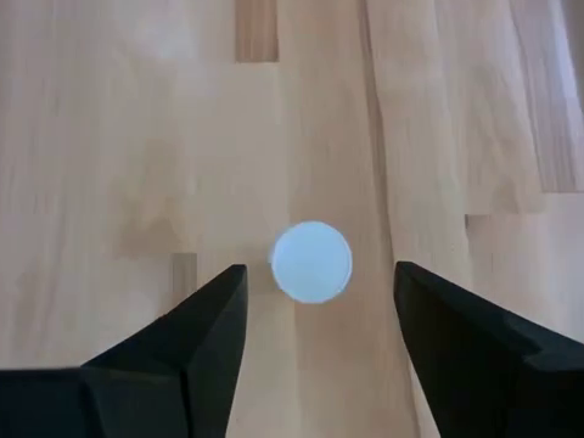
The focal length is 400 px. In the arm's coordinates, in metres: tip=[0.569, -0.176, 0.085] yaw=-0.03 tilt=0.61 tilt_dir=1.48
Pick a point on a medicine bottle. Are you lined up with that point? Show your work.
Medicine bottle: at (313, 260)
Going straight down, the gripper lands at: (323, 288)
Error right in the image ≈ -0.003 m
Error up in the image ≈ 0.008 m
Image right, in the arm's axes = (cos(yaw), sin(yaw)) = (cos(-0.03), sin(-0.03)) = (1.000, -0.030)
Image up, in the arm's axes = (-sin(yaw), cos(yaw)) = (0.030, 1.000)
Move = error right × image right + error up × image up = -0.003 × (1.000, -0.030) + 0.008 × (0.030, 1.000) = (-0.003, 0.008) m
Goal = tip + move = (0.569, -0.176) + (-0.003, 0.008) = (0.566, -0.168) m
Length of the move = √((-0.003)² + 0.008²) = 0.009 m
Lined up (within 0.02 m)? 0.009 < 0.02, so yes
